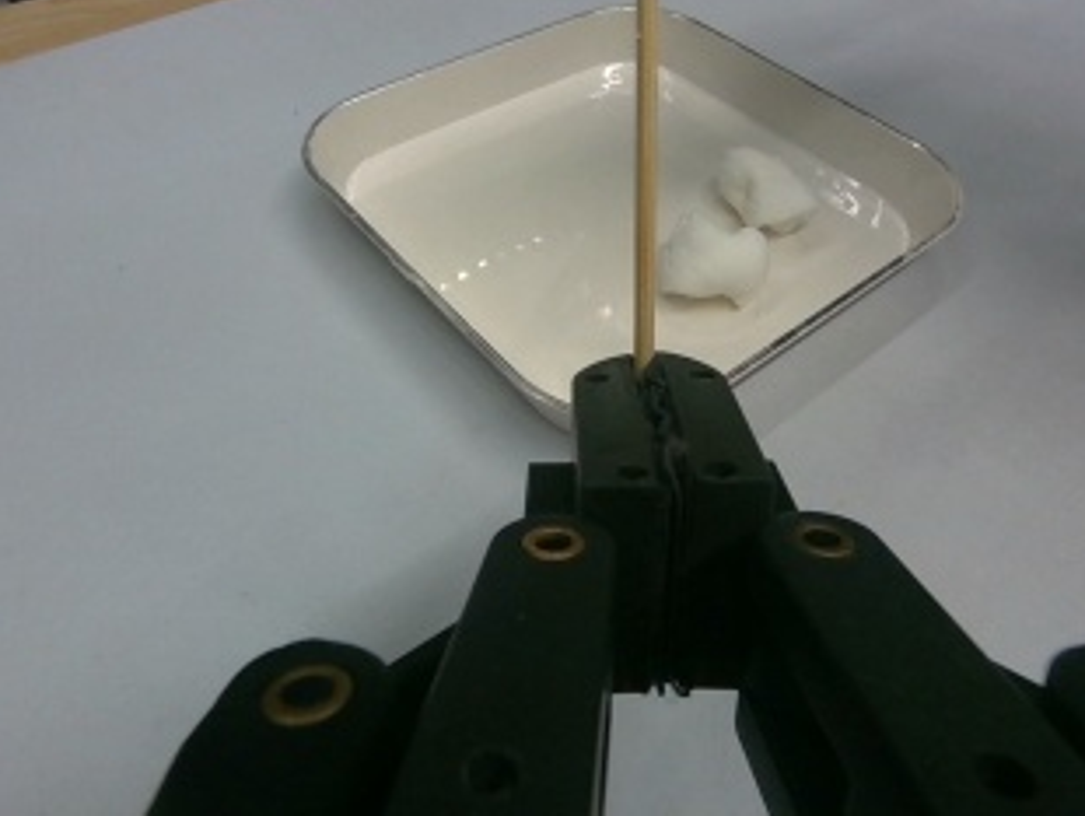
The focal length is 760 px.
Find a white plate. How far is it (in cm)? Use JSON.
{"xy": [470, 159], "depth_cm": 24.5}
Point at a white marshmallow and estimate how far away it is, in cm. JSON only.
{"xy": [775, 204], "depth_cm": 22.6}
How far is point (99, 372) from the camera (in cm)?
18.9
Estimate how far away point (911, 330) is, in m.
0.205
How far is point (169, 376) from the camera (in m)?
0.189
